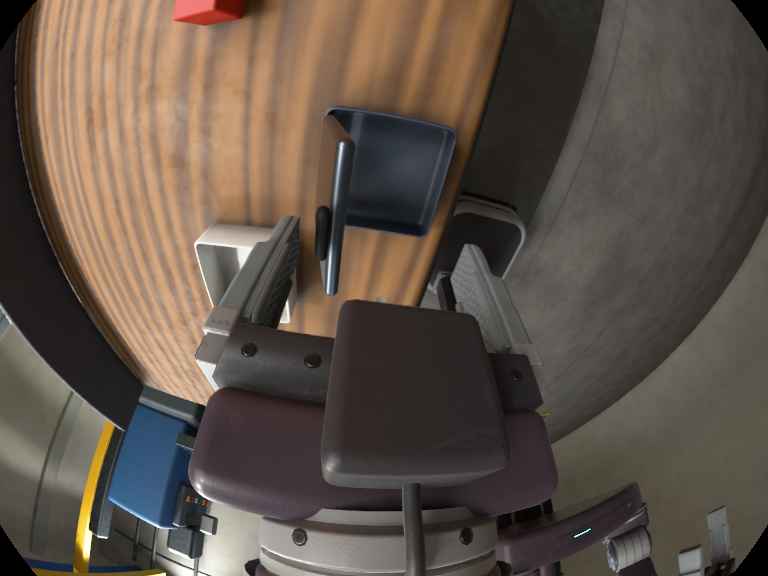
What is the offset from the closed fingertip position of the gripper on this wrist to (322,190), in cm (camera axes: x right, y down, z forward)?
(-4.5, -5.2, 4.0)

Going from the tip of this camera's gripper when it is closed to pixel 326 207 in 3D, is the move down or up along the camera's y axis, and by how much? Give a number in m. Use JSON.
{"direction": "up", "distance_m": 0.023}

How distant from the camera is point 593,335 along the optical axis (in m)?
1.922

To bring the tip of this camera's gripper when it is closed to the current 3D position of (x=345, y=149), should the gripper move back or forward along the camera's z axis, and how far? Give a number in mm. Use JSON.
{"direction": "back", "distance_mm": 27}

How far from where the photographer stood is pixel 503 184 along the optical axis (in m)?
1.106

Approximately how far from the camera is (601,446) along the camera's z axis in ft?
11.182

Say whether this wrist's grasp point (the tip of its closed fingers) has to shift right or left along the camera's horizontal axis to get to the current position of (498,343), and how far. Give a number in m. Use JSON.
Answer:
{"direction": "right", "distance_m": 0.047}

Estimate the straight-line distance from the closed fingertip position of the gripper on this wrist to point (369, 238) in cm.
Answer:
19.2

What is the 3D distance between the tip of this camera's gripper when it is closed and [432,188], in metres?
0.173

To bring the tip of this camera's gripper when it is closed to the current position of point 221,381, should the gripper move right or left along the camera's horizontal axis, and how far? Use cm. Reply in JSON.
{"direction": "left", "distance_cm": 3.9}

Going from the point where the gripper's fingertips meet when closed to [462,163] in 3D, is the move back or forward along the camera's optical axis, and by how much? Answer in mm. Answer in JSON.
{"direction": "forward", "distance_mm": 121}

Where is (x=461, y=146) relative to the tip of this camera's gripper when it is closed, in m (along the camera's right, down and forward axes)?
(0.087, -0.133, 0.106)

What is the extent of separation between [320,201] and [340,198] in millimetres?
72

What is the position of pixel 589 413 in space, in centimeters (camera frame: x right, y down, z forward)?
(371.5, 226.9, 356.0)

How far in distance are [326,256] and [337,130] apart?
80mm

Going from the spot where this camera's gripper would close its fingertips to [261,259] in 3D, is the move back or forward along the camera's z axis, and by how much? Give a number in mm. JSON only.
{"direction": "back", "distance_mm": 49}

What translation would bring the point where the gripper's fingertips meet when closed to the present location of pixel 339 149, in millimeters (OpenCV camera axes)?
(-22, -51, -27)

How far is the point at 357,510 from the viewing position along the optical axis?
42mm

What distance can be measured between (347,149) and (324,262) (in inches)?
3.27

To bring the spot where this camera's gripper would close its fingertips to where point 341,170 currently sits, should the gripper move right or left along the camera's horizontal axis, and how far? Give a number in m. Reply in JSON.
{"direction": "left", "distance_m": 0.021}
